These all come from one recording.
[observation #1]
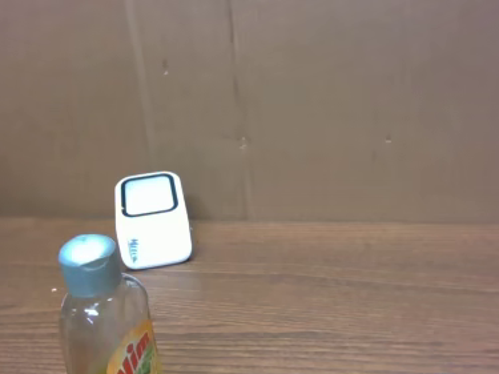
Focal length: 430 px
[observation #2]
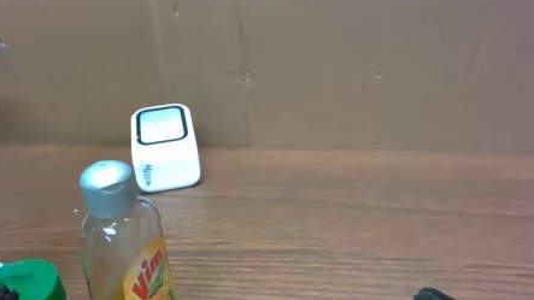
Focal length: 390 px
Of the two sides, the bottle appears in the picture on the left.
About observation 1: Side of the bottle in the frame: left.
